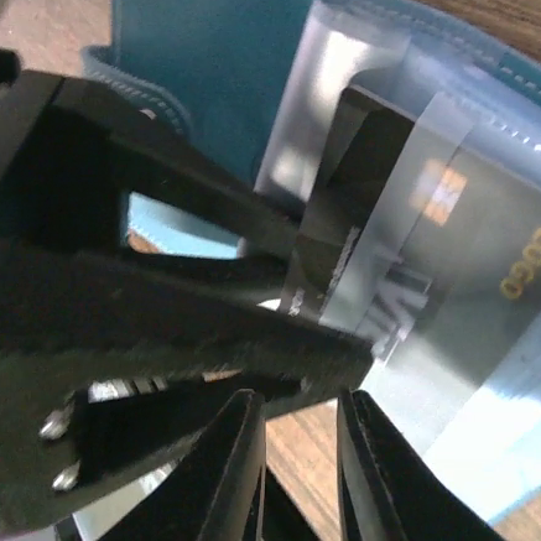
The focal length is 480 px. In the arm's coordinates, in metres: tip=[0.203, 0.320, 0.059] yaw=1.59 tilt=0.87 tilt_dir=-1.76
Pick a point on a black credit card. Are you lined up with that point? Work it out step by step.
Black credit card: pixel (489, 249)
Going straight down, the gripper lands at: (398, 366)
Error right in the image ≈ 0.020 m
Error up in the image ≈ 0.035 m
Image right, in the arm's axes = (cos(yaw), sin(yaw)) = (cos(1.59), sin(1.59)) = (-0.019, 1.000)
Image up, in the arm's axes = (-sin(yaw), cos(yaw)) = (-1.000, -0.019)
Move = error right * image right + error up * image up = 0.020 * (-0.019, 1.000) + 0.035 * (-1.000, -0.019) = (-0.035, 0.019) m
Goal = tip + move = (0.203, 0.320) + (-0.035, 0.019) = (0.168, 0.339) m
Length of the move = sqrt((-0.035)^2 + 0.019^2) = 0.040 m
Lined up (within 0.02 m)? 0.040 >= 0.02, so no
